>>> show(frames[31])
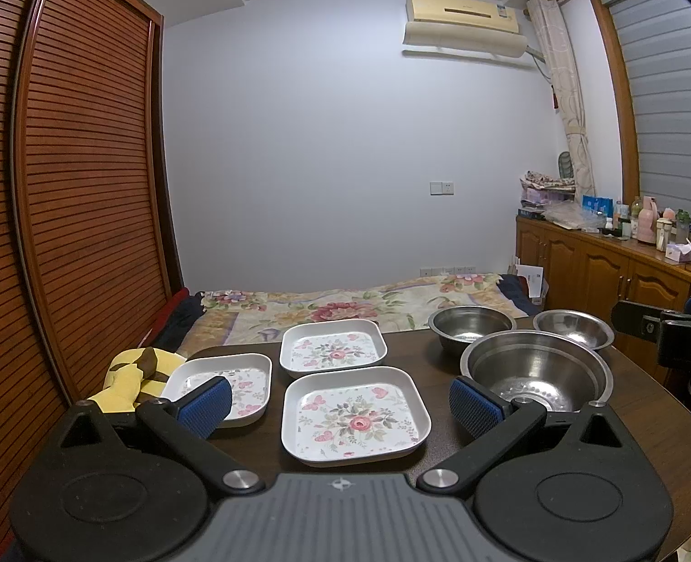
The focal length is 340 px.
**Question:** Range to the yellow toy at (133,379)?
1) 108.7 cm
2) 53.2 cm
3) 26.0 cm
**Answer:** 2)

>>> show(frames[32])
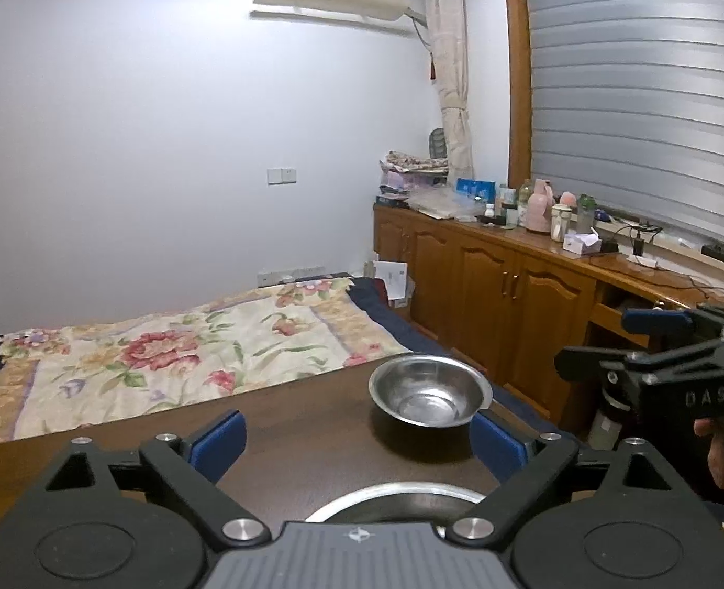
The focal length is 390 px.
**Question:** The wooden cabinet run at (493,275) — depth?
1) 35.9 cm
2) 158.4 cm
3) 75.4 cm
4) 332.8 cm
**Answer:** 2)

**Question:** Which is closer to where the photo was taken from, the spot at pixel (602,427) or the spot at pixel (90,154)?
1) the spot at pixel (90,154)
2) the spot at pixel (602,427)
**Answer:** 2)

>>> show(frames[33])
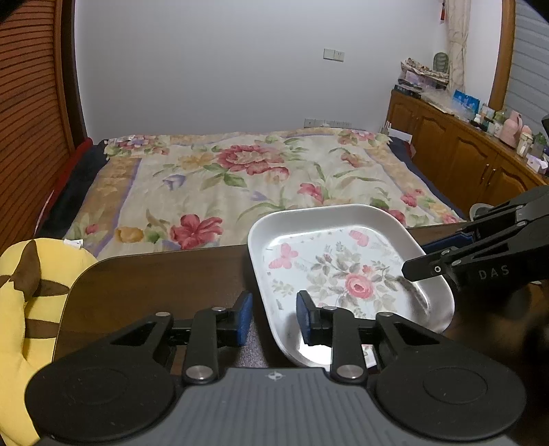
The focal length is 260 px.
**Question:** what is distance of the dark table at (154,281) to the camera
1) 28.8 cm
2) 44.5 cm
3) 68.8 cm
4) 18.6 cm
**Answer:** 4)

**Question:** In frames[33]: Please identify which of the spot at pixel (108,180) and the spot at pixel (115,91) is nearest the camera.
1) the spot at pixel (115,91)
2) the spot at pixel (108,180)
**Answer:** 2)

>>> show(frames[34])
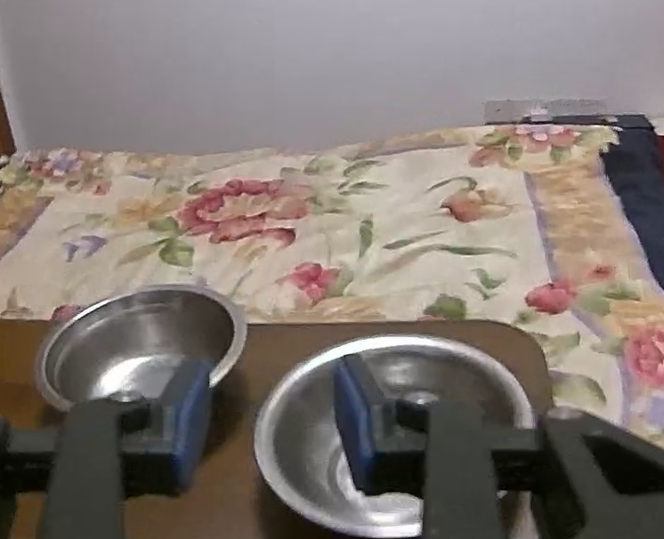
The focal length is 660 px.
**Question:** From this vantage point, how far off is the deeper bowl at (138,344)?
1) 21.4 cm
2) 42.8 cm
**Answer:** 2)

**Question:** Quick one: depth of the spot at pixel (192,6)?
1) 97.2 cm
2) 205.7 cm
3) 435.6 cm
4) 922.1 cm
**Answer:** 2)

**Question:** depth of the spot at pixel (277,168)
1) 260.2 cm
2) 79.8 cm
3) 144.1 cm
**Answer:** 3)

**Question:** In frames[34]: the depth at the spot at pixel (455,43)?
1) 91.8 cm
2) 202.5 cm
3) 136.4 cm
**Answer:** 2)

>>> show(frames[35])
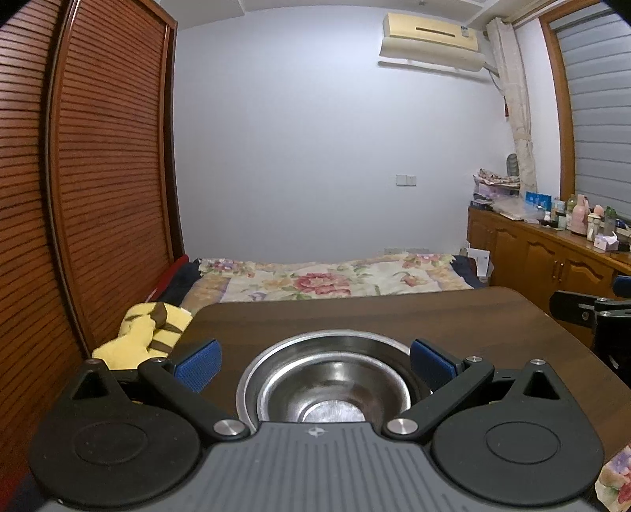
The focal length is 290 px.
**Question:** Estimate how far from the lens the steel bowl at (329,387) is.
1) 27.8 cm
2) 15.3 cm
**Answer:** 1)

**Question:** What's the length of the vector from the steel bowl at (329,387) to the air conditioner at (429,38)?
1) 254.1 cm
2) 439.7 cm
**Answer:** 1)

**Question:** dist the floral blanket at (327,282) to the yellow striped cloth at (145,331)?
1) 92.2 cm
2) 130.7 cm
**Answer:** 1)

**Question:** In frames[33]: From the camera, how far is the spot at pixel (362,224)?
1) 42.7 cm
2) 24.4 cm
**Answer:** 2)

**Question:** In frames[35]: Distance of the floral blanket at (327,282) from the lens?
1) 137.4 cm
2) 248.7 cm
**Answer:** 1)

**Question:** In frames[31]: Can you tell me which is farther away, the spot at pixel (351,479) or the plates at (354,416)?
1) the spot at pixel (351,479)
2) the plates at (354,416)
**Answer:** 2)

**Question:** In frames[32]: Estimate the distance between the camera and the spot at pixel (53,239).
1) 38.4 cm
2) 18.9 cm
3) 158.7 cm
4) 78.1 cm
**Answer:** 3)

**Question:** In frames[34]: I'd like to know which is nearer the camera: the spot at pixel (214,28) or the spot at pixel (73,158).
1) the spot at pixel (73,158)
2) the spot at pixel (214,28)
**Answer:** 1)

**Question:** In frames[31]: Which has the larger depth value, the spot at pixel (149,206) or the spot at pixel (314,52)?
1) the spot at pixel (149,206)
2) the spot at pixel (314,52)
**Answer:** 2)

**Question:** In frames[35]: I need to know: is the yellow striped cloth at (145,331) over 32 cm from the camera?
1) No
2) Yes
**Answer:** 2)

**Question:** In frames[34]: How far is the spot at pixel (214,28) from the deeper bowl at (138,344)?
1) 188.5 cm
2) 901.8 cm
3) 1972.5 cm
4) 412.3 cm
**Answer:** 1)

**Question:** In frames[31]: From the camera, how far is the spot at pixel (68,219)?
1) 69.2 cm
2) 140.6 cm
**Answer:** 1)

